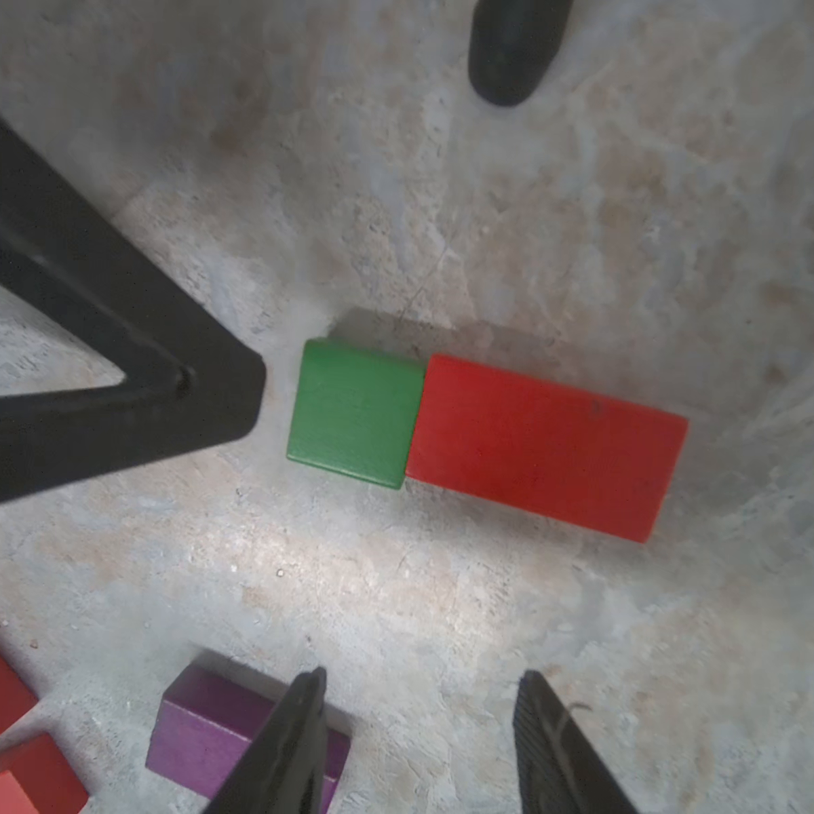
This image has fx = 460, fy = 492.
approach-axis distance from the gripper tips to the green square block located at (355, 412) = 4.0 centimeters.
end effector to the red rectangular block located at (547, 445) axial = 3.3 centimeters.
shift to point the fingers at the green square block located at (355, 412) = Left by 1.7 centimeters, then up by 4.0 centimeters.
side shift to align with the red rectangular block located at (547, 445) = Right by 3.0 centimeters.
